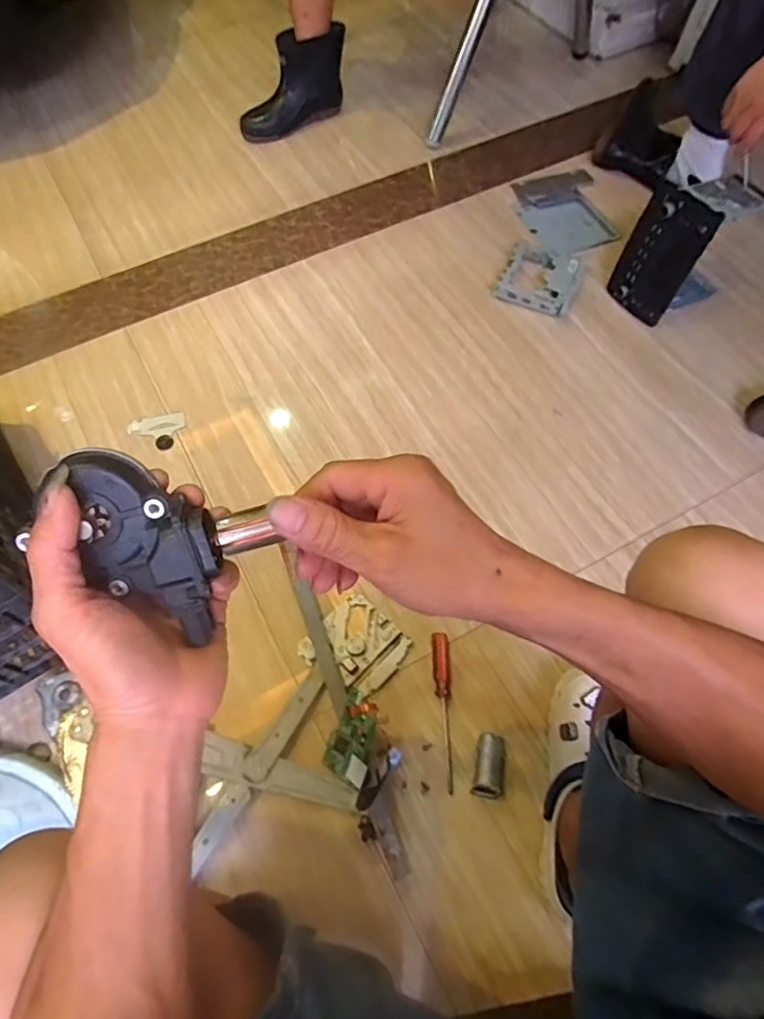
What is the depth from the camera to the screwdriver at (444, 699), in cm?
72.8
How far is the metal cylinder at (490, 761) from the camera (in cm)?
71.2
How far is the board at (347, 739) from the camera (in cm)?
71.5
